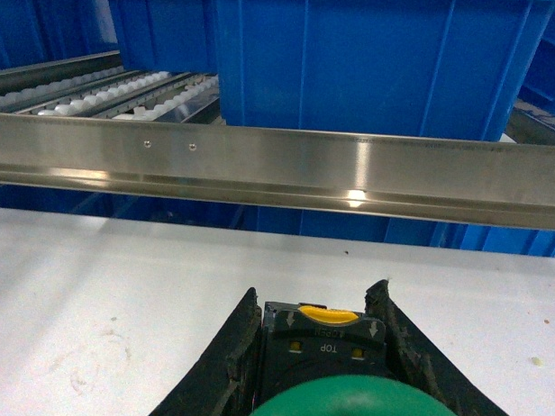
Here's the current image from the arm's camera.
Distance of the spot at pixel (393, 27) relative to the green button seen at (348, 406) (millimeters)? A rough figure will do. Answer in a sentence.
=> Measured point to point, the green button seen at (348, 406) and the spot at pixel (393, 27) are 371 mm apart.
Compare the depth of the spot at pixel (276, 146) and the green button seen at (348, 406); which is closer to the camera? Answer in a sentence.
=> Weighing the spot at pixel (276, 146) against the green button seen at (348, 406) for camera distance, the nearer is the green button seen at (348, 406).
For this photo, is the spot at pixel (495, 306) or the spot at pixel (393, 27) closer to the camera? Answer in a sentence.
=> Between the spot at pixel (495, 306) and the spot at pixel (393, 27), the one that comes first in depth is the spot at pixel (393, 27).
